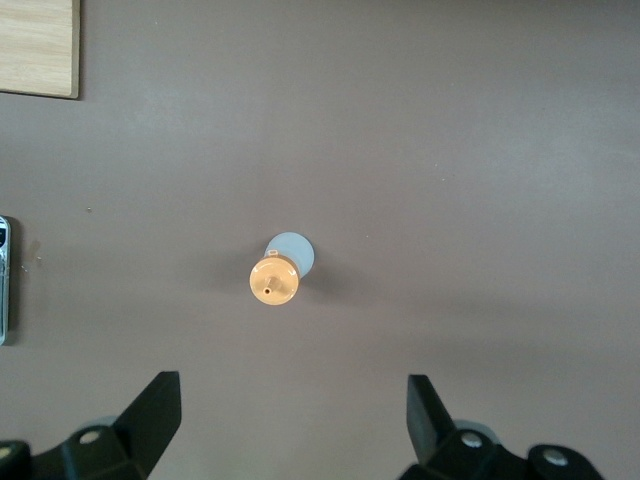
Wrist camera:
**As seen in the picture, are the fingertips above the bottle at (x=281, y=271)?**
no

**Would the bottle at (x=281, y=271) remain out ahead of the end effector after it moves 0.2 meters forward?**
yes

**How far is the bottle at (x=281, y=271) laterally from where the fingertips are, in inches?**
left: 1.2 inches

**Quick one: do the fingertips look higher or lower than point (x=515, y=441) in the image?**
higher

